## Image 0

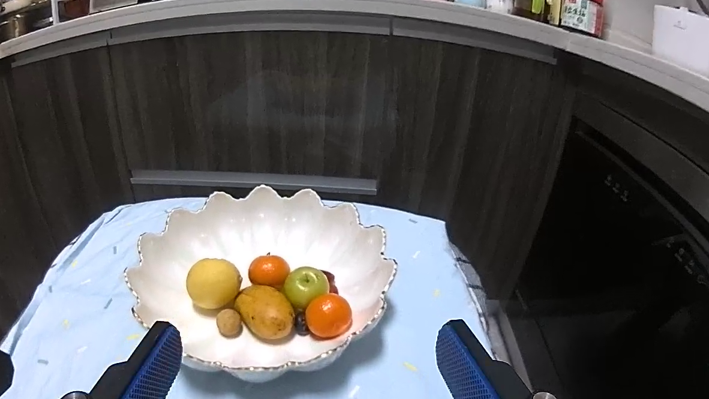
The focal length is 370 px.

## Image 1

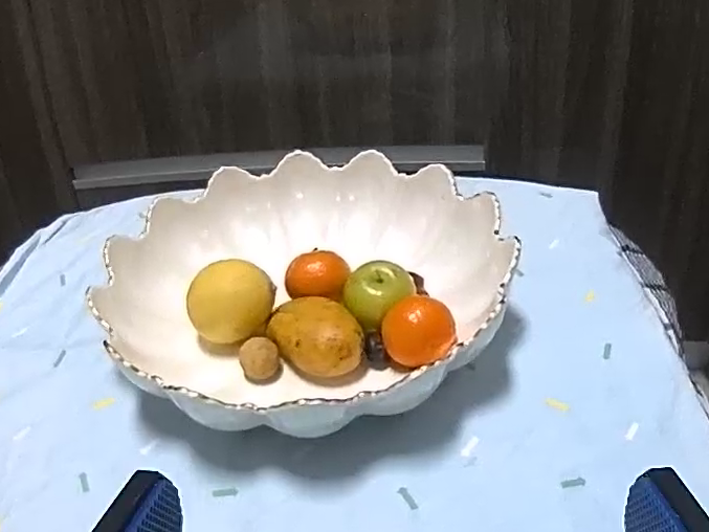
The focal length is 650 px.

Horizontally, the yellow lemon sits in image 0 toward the left.
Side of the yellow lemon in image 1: left.
